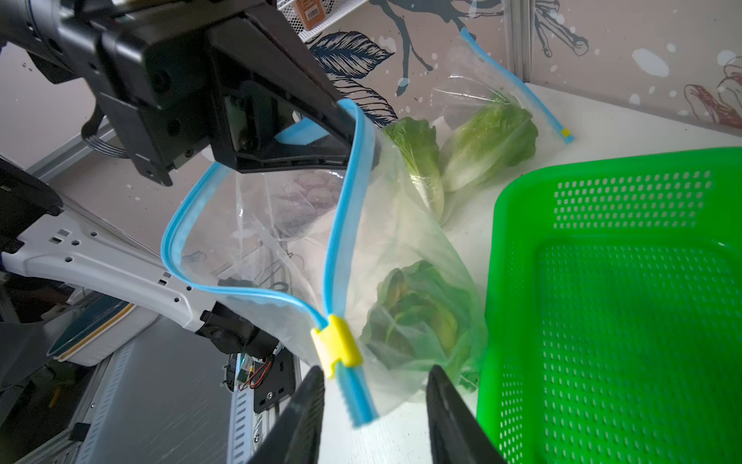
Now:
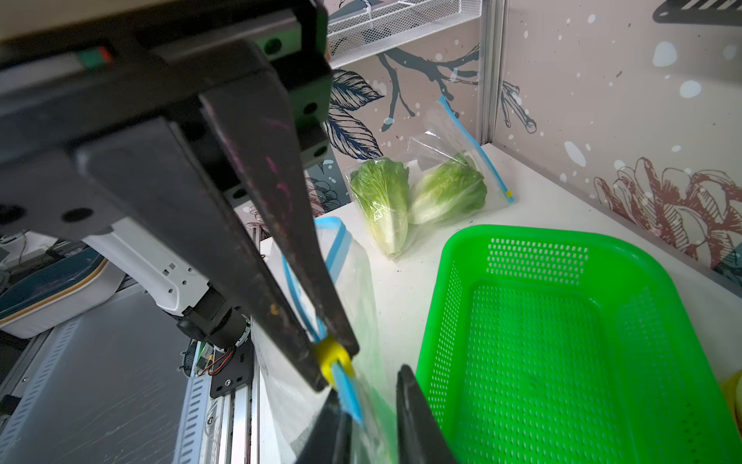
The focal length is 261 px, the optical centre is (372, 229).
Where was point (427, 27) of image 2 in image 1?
out of view
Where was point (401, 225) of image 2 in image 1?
[436, 194]
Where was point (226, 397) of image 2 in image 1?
[270, 411]
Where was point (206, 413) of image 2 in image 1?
[252, 429]
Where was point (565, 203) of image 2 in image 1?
[645, 128]
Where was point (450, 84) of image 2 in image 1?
[470, 21]
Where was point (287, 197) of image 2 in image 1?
moved
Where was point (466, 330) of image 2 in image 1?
[539, 305]
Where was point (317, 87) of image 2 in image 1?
moved
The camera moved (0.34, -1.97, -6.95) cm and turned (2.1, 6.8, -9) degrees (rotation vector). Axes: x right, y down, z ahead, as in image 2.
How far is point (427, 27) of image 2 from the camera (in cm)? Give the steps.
In image 1: out of view, so can't triangulate
Depth by eye ≈ 53.1 cm
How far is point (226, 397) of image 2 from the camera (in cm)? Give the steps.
In image 1: (270, 411)
Lens distortion: small, but non-square pixels can throw off triangulation
Depth by eye ≈ 44.0 cm
